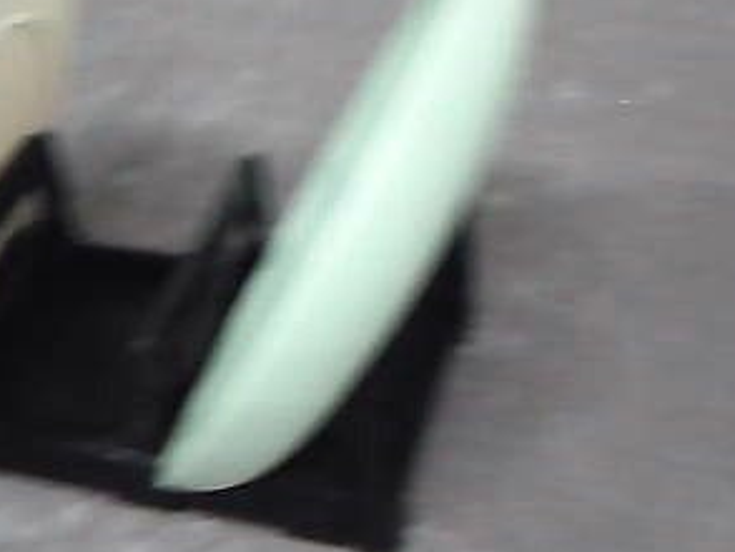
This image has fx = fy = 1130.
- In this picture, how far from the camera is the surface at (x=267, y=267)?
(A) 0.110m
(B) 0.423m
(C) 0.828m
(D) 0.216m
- (B)
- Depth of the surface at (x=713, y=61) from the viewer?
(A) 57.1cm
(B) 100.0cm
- (A)
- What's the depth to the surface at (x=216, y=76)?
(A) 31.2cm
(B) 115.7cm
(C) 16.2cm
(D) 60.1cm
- (D)
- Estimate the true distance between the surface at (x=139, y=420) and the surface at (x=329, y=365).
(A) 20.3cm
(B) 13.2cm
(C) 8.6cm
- (B)
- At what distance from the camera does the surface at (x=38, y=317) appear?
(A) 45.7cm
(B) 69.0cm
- (A)
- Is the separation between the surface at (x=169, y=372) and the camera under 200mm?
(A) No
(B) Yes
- (A)
